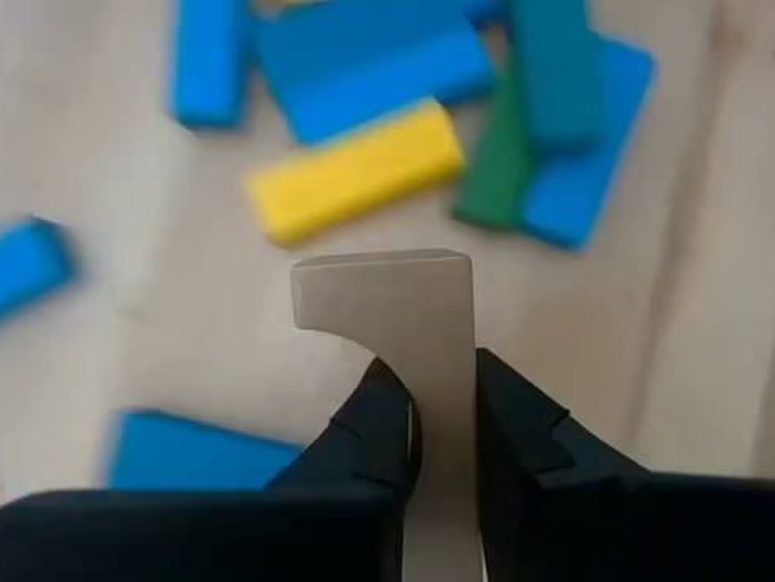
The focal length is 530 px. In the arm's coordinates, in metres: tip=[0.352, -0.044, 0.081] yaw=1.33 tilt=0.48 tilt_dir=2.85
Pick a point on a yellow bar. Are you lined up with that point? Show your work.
Yellow bar: at (401, 156)
Where the gripper would land: (394, 377)
Offset right in the picture ~ 0.003 m
Offset up in the picture ~ 0.077 m
Picture right, in the arm's axes = (cos(yaw), sin(yaw)) = (cos(1.33), sin(1.33)) = (0.238, 0.971)
Picture up, in the arm's axes = (-sin(yaw), cos(yaw)) = (-0.971, 0.238)
Move = offset right * picture right + offset up * picture up = 0.003 * (0.238, 0.971) + 0.077 * (-0.971, 0.238) = (-0.074, 0.021) m
Target = tip + move = (0.352, -0.044) + (-0.074, 0.021) = (0.278, -0.023) m
Length of the move = sqrt((-0.074)**2 + 0.021**2) = 0.077 m
Lined up (within 0.02 m)? 0.077 >= 0.02, so no
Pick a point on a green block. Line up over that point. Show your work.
Green block: at (498, 177)
Where the gripper would land: (394, 377)
Offset right in the picture ~ 0.035 m
Offset up in the picture ~ 0.069 m
Picture right, in the arm's axes = (cos(yaw), sin(yaw)) = (cos(1.33), sin(1.33)) = (0.238, 0.971)
Picture up, in the arm's axes = (-sin(yaw), cos(yaw)) = (-0.971, 0.238)
Move = offset right * picture right + offset up * picture up = 0.035 * (0.238, 0.971) + 0.069 * (-0.971, 0.238) = (-0.059, 0.050) m
Target = tip + move = (0.352, -0.044) + (-0.059, 0.050) = (0.293, 0.006) m
Length of the move = sqrt((-0.059)**2 + 0.050**2) = 0.077 m
Lined up before the move (within 0.02 m)? 0.077 >= 0.02, so no
